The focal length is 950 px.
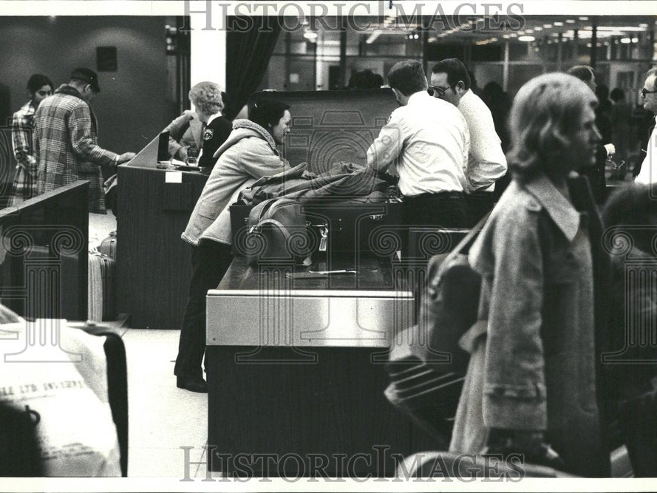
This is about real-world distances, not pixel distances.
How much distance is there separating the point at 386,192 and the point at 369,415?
1.40 m

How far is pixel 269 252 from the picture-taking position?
4067 millimetres

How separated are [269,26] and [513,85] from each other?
7.45 meters

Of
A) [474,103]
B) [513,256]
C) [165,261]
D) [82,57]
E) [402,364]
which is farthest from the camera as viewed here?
[82,57]

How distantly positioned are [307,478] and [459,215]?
5.18ft

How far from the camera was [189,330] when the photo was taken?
5.16 m

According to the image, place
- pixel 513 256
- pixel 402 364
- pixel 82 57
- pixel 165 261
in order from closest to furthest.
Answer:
pixel 513 256 < pixel 402 364 < pixel 165 261 < pixel 82 57

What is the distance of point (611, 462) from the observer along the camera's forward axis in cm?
316

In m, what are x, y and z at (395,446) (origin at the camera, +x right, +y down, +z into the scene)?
(0.26, 0.77, 3.64)

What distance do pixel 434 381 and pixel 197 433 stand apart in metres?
1.59

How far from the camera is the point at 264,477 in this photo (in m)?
3.66

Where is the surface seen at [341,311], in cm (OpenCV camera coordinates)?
(5, 24, 355)

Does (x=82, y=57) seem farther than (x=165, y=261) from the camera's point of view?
Yes

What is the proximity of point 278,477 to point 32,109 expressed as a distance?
22.0 ft

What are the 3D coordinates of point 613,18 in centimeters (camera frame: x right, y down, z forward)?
(402, -320, 1329)

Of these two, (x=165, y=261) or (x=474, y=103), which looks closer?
(x=474, y=103)

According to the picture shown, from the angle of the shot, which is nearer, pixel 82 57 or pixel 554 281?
pixel 554 281

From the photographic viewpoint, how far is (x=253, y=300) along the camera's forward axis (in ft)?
11.7

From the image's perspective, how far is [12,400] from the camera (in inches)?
125

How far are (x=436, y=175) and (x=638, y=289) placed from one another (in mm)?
1370

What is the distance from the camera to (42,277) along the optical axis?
4.13 metres

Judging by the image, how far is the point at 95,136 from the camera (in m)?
7.49

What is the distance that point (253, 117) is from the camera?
16.4 feet
